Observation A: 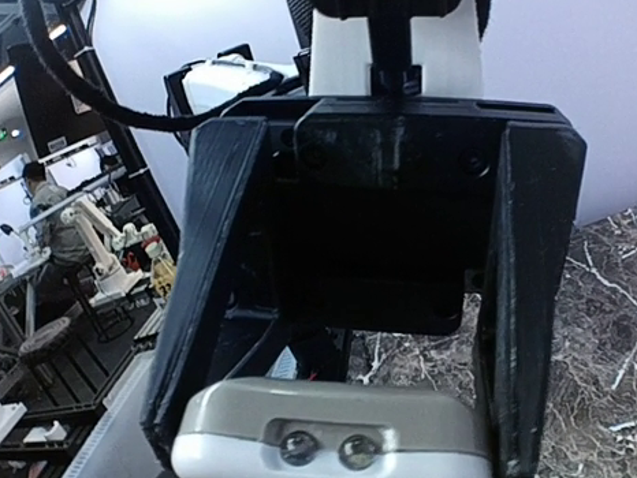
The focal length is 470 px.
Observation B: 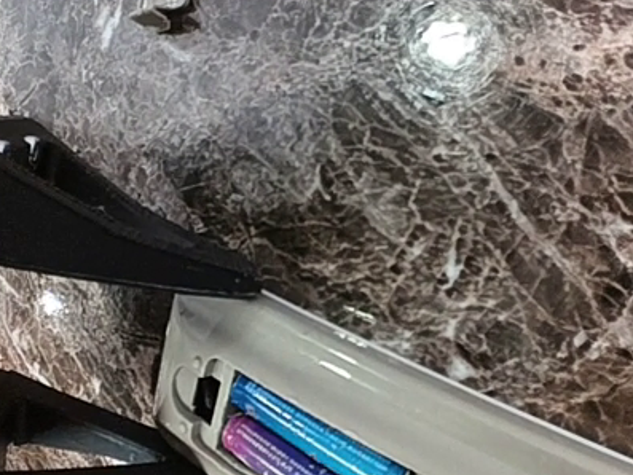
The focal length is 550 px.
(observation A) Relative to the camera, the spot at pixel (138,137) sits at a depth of 81.7cm.
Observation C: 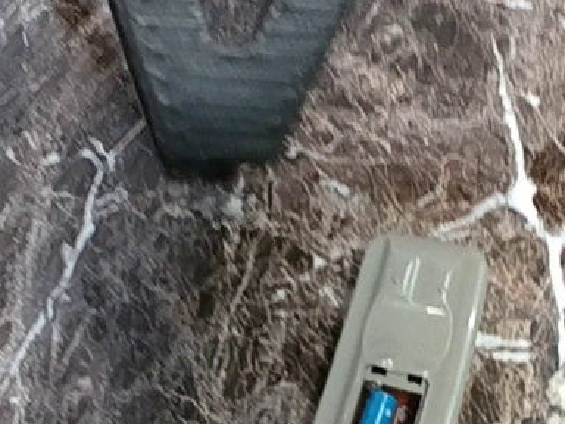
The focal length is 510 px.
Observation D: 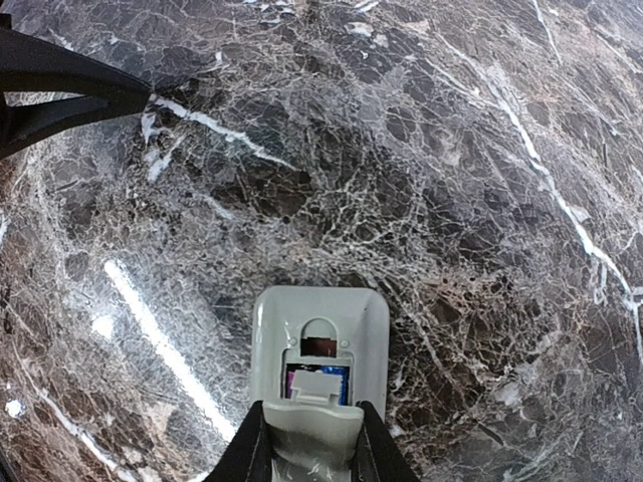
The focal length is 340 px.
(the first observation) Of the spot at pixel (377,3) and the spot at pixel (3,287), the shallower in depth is the spot at pixel (377,3).
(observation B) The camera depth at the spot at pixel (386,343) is 11.8cm.
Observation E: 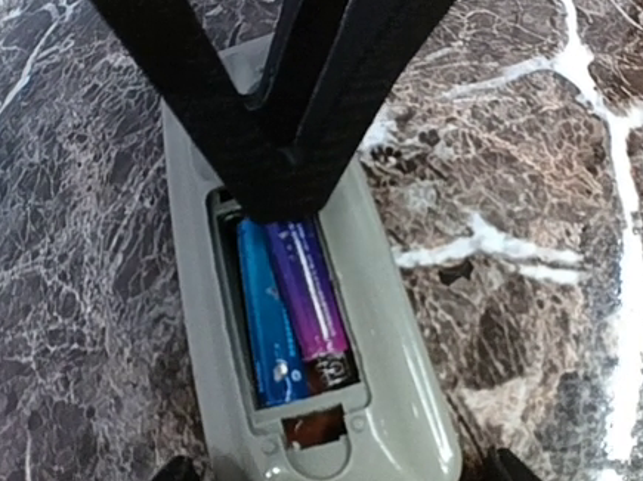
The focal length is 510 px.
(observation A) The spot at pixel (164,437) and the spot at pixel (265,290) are 6.1cm apart.
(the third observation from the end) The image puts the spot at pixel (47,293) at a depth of 24.5cm.
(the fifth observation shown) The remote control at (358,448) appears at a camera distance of 8.8cm.
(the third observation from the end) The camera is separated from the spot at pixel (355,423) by 16.1cm.
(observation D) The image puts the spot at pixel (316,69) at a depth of 16.5cm.
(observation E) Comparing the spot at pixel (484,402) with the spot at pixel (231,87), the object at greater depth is the spot at pixel (484,402).
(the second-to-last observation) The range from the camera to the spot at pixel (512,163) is 14.6cm.
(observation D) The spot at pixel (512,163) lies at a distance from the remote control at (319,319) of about 11.9cm.
